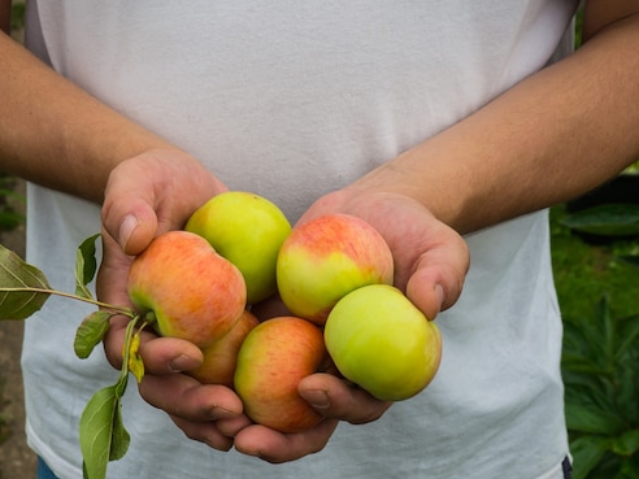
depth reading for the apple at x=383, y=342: 0.897 meters.
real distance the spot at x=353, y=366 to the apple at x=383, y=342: 0.024 meters.
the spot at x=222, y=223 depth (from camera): 0.942 meters.
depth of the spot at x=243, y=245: 0.958 meters.
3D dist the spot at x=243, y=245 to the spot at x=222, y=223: 0.024 meters.
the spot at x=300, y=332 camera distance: 0.947 meters.
